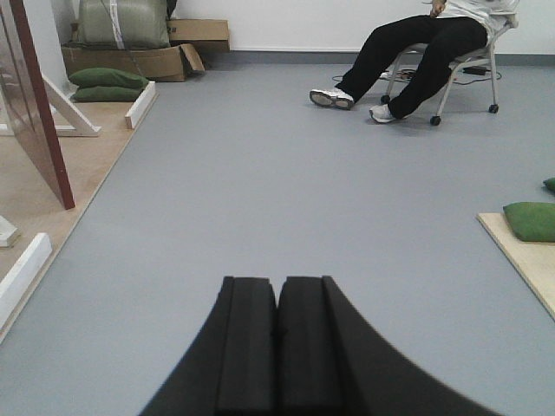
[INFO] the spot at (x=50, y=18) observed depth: 263.3 centimetres
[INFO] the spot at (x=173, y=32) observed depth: 336.9 centimetres
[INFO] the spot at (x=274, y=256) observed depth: 154.4 centimetres
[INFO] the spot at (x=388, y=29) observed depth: 269.3 centimetres
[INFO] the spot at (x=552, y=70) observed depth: 376.5 centimetres
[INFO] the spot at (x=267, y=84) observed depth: 330.0 centimetres
